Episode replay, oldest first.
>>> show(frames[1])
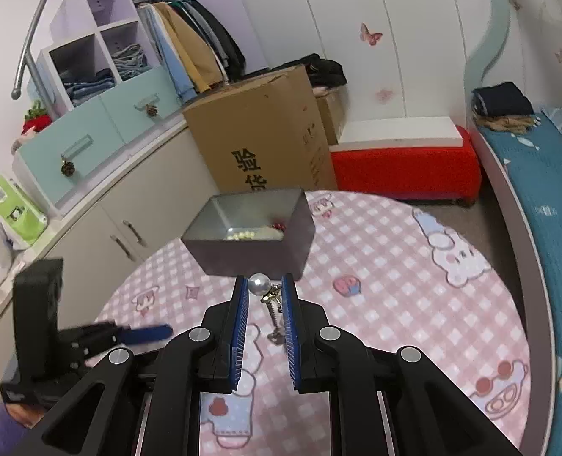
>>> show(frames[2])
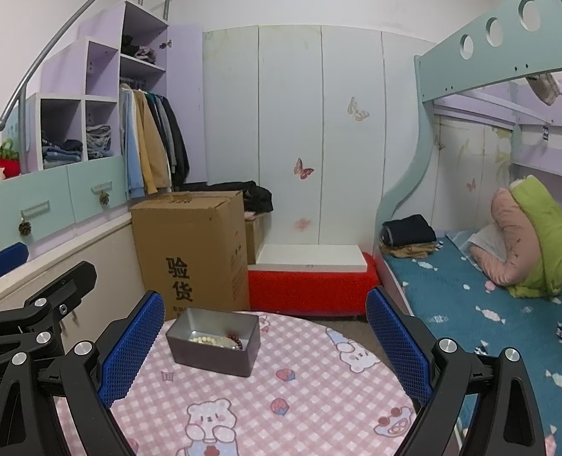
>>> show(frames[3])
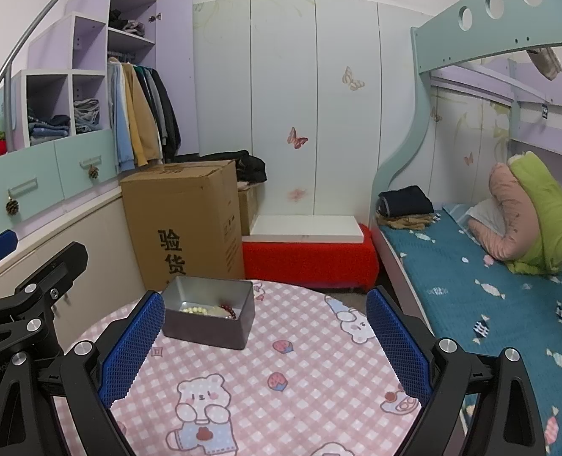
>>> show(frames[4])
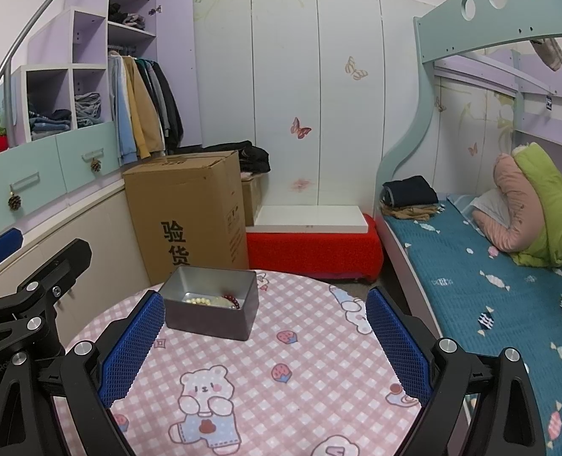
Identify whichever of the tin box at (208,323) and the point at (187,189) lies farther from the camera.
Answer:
the point at (187,189)
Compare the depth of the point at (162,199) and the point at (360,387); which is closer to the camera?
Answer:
the point at (360,387)
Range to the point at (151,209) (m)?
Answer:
1.017m
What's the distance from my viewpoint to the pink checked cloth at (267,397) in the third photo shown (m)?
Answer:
0.294m
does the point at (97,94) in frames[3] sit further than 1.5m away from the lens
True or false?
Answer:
false
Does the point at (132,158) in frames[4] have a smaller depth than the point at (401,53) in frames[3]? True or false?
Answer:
true
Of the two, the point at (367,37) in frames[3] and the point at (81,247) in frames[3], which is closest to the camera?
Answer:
the point at (81,247) in frames[3]
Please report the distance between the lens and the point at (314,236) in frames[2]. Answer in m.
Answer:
1.766m
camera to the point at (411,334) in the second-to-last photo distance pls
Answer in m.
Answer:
0.077m
